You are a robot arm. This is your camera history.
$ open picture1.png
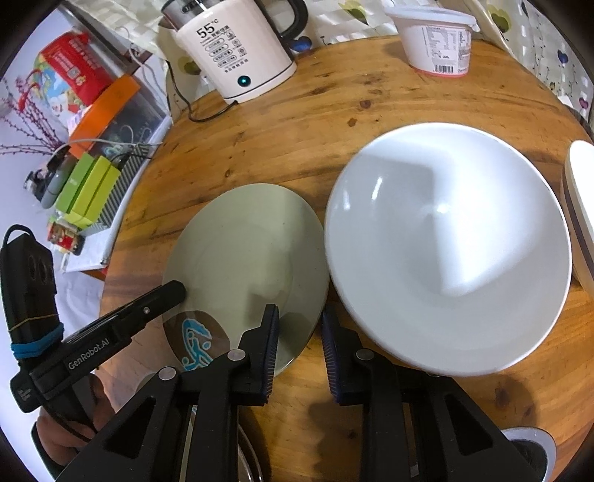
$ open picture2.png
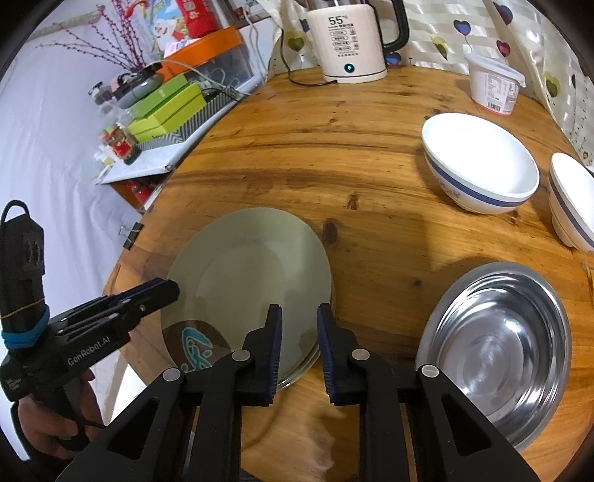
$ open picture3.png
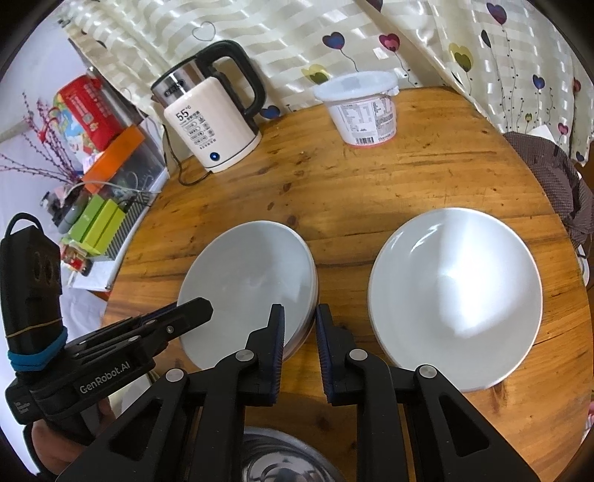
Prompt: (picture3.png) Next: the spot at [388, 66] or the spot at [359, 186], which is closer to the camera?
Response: The spot at [359, 186] is the nearer one.

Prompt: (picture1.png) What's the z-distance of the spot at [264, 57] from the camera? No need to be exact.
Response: Roughly 0.25 m.

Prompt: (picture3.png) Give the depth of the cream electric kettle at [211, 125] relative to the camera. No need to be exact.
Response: Roughly 0.35 m.

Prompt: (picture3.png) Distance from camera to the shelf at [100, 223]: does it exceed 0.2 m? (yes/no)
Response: Yes.

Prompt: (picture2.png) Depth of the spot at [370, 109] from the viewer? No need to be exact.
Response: It's roughly 0.29 m from the lens.

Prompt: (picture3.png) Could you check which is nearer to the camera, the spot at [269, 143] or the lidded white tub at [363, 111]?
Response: The lidded white tub at [363, 111] sits closer.

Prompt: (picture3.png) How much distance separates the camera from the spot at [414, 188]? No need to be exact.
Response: I'd say 0.22 m.

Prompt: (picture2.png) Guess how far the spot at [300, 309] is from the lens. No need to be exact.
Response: Approximately 0.14 m.

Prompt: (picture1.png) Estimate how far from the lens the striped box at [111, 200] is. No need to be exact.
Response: 0.37 m or so.

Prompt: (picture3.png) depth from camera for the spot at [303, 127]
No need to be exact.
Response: Somewhere near 0.40 m.

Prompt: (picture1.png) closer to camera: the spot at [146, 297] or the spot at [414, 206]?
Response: It looks like the spot at [414, 206] is nearer.

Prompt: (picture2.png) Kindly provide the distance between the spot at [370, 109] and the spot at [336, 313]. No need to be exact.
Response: They're about 0.30 m apart.

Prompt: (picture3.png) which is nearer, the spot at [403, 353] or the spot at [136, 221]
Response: It's the spot at [403, 353].

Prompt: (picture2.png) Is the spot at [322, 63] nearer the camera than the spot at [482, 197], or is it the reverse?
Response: I'd say the spot at [482, 197].

